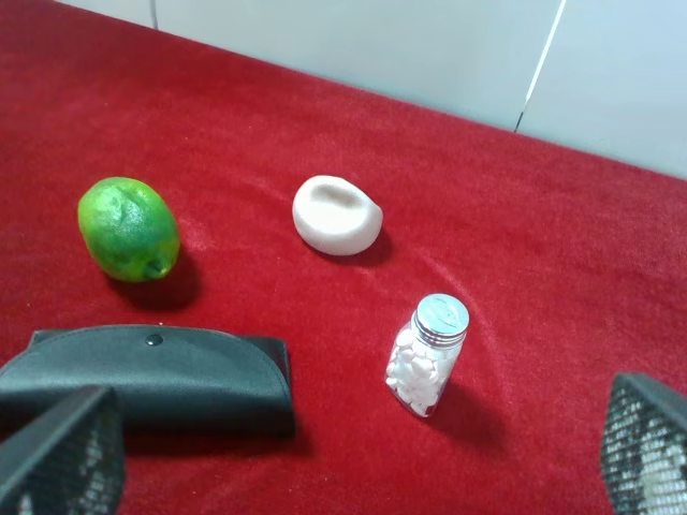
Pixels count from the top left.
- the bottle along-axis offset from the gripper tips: 23.1 cm
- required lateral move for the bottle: Right
